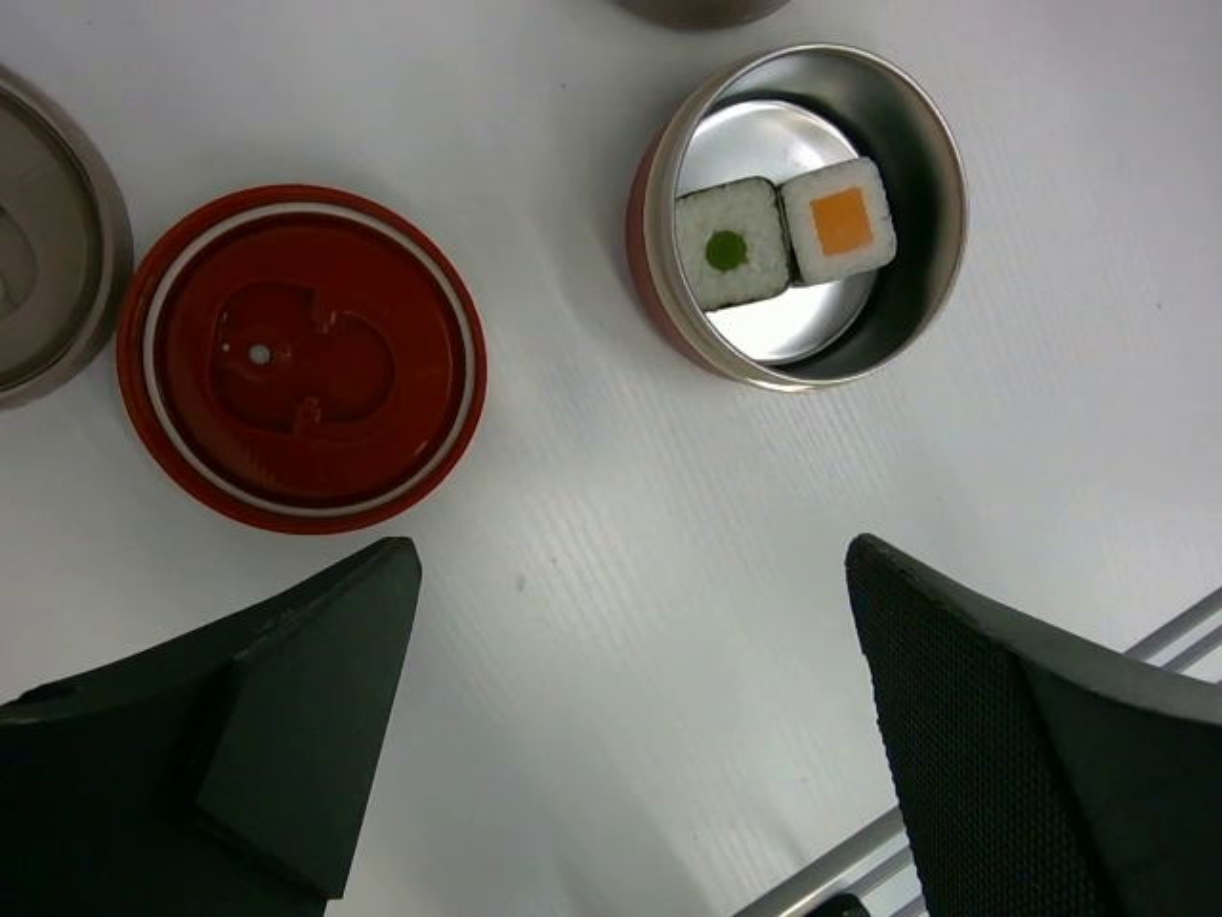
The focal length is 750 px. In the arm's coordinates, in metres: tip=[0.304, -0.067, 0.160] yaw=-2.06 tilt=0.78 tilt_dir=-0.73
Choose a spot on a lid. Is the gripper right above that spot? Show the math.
Lid: at (302, 363)
Where the gripper would land: (543, 467)
Error right in the picture ≈ -0.084 m
Error up in the picture ≈ 0.040 m
Picture right, in the arm's axes = (cos(yaw), sin(yaw)) = (cos(-2.06), sin(-2.06)) = (-0.470, -0.883)
Picture up, in the arm's axes = (-sin(yaw), cos(yaw)) = (0.883, -0.470)
Move = error right × picture right + error up × picture up = -0.084 × (-0.470, -0.883) + 0.040 × (0.883, -0.470) = (0.075, 0.055) m
Target = tip + move = (0.304, -0.067) + (0.075, 0.055) = (0.379, -0.012) m
Length of the move = √(0.075² + 0.055²) = 0.093 m
Lined up (within 0.02 m)? 0.093 ≥ 0.02, so no
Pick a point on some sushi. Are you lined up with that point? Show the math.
Sushi: at (728, 224)
Where the gripper would land: (543, 467)
Error right in the picture ≈ 0.061 m
Error up in the picture ≈ 0.087 m
Picture right, in the arm's axes = (cos(yaw), sin(yaw)) = (cos(-2.06), sin(-2.06)) = (-0.470, -0.883)
Picture up, in the arm's axes = (-sin(yaw), cos(yaw)) = (0.883, -0.470)
Move = error right × picture right + error up × picture up = 0.061 × (-0.470, -0.883) + 0.087 × (0.883, -0.470) = (0.048, -0.095) m
Target = tip + move = (0.304, -0.067) + (0.048, -0.095) = (0.352, -0.162) m
Length of the move = √(0.048² + (-0.095)²) = 0.106 m
Lined up (within 0.02 m)? 0.106 ≥ 0.02, so no
